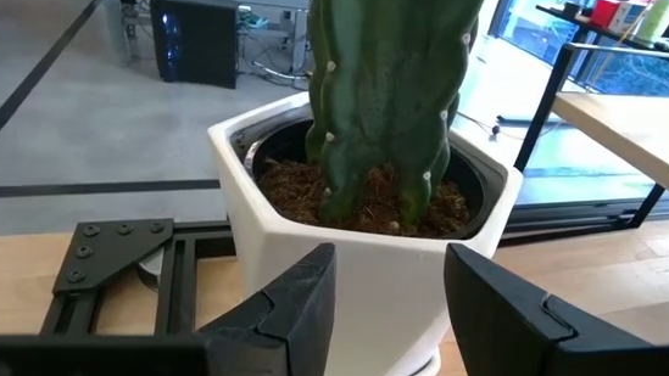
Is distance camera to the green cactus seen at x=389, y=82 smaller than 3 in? no
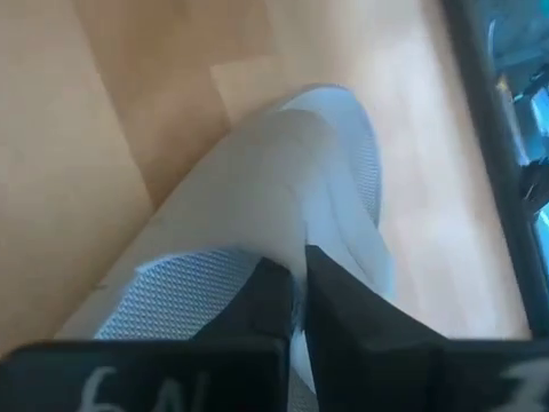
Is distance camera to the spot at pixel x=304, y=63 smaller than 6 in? no
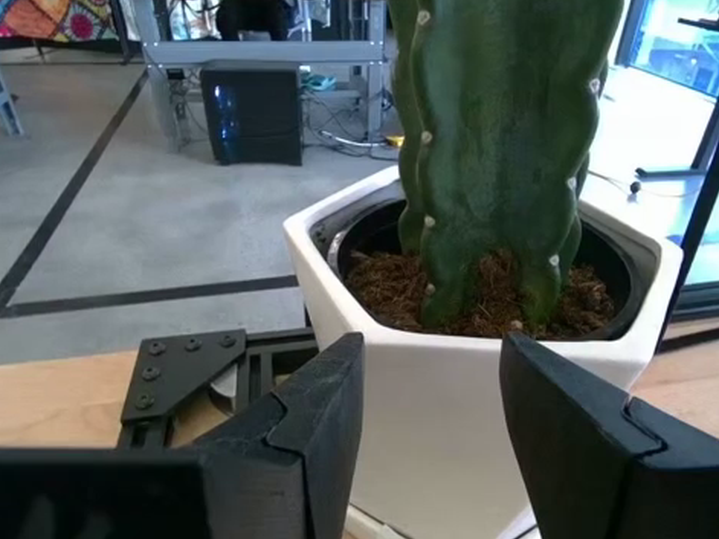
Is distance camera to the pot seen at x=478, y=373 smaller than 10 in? yes
